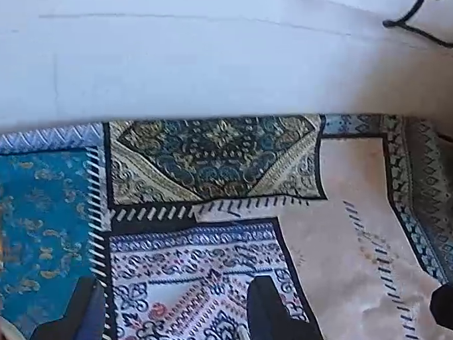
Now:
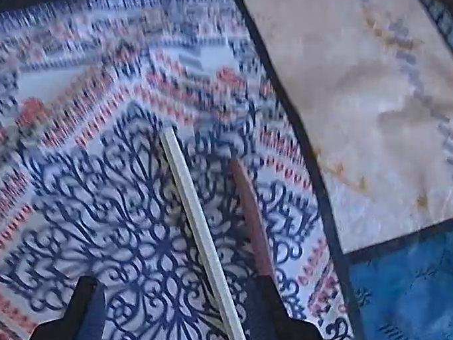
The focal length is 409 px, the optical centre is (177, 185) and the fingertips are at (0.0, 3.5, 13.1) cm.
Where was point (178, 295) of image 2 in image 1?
out of view
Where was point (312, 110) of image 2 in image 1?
[323, 314]
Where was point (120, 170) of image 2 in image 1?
out of view
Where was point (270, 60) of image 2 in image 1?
[299, 282]
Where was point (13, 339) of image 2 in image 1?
out of view
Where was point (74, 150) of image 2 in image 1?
[188, 338]
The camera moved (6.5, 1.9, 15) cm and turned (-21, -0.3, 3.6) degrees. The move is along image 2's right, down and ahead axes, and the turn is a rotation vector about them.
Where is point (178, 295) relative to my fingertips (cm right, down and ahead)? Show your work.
Same point in image 1: out of view, so can't triangulate
Estimated depth ≈ 17.0 cm
Right of the camera = (x − centre x) × depth / focal length = (178 − 177) × 17.0 / 409 = 0.0 cm
Down from the camera = (y − centre y) × depth / focal length = (295 − 185) × 17.0 / 409 = 4.6 cm
From the fingertips = (right, down, depth) − fingertips = (0.0, 4.6, 17.0) − (0.0, 3.5, 13.1) = (0.0, 1.1, 3.9) cm
Is that point where the fingertips would close? no
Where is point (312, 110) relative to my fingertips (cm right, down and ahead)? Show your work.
Same point in image 1: (323, 314)
Lens distortion: too large to triangulate
Estimated depth ≈ 21.1 cm
Right of the camera ≈ 7.4 cm
Down from the camera ≈ -4.0 cm
From the fingertips = (right, down, depth) − fingertips = (7.4, -4.0, 21.1) − (0.0, 3.5, 13.1) = (7.4, -7.5, 8.0) cm
Is that point where the fingertips would close? no
